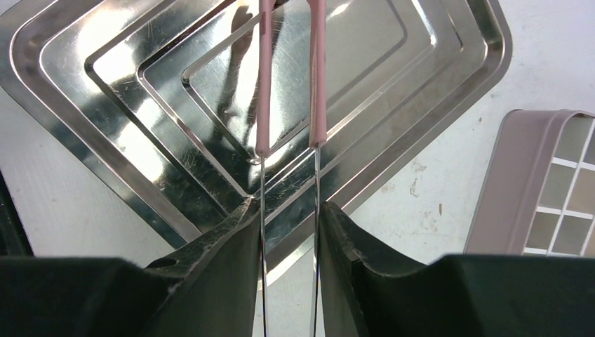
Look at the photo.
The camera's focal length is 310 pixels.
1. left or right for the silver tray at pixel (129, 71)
left
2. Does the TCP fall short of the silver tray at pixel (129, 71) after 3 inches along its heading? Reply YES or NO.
YES
